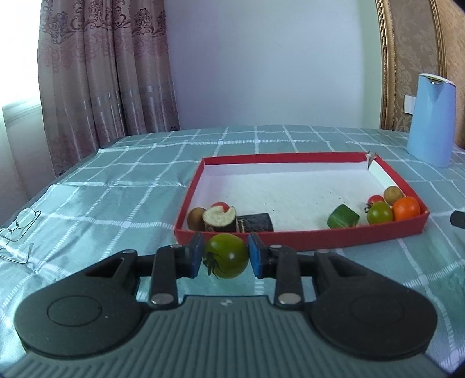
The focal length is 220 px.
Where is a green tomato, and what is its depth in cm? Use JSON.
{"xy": [226, 253], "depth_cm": 12.8}
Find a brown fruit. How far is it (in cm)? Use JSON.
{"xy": [196, 223], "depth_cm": 23.1}
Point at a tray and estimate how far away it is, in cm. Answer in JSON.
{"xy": [299, 189], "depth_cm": 31.5}
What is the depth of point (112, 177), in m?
0.41
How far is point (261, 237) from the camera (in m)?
0.20
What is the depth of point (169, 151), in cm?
51.4
